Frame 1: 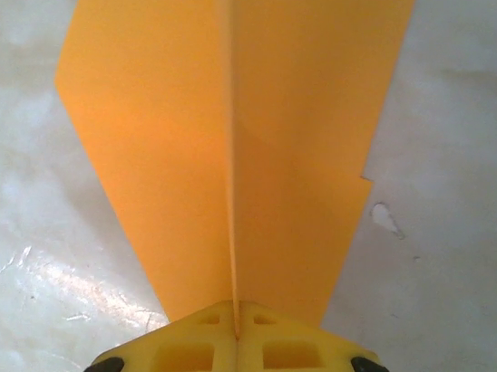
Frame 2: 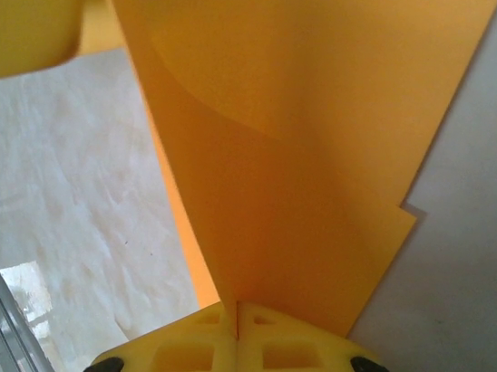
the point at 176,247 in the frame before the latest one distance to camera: 103 millimeters
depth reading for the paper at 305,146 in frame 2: 82 millimeters
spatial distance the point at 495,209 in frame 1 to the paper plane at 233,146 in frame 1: 74 millimeters
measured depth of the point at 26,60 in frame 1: 108 millimeters
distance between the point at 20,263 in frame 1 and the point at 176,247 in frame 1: 50 millimeters
